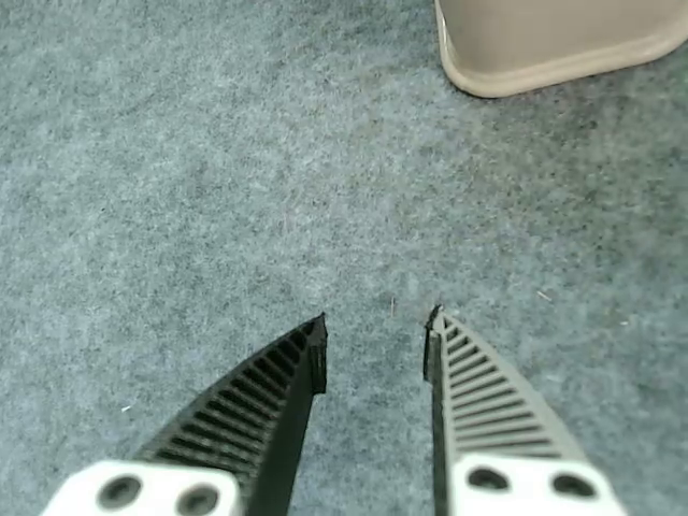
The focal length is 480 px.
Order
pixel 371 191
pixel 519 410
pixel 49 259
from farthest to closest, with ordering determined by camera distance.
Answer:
pixel 49 259, pixel 371 191, pixel 519 410

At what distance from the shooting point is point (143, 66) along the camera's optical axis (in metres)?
0.203

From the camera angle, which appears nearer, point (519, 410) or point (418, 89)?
point (519, 410)

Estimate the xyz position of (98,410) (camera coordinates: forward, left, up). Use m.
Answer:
(0.178, 0.089, -0.055)

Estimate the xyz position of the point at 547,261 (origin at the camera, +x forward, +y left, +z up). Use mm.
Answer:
(133, -56, -1)

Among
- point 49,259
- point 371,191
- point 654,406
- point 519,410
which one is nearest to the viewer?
point 519,410

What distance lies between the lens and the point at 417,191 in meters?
0.151

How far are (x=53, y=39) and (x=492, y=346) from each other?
0.779 feet

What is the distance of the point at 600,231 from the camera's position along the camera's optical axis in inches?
5.11

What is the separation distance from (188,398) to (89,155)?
113mm

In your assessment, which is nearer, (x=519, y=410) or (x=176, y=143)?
(x=519, y=410)

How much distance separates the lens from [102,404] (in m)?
0.178

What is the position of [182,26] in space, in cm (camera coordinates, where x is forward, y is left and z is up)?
(19.9, 6.6, 9.5)

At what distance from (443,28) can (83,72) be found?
16.0 cm

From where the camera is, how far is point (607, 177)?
0.132 meters

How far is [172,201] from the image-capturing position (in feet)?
0.603

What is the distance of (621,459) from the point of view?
0.118 m

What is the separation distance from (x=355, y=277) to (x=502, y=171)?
0.177ft

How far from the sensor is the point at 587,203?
13.2 cm

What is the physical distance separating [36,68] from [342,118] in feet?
0.534

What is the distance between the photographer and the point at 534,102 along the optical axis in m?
0.143

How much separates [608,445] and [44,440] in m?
0.192
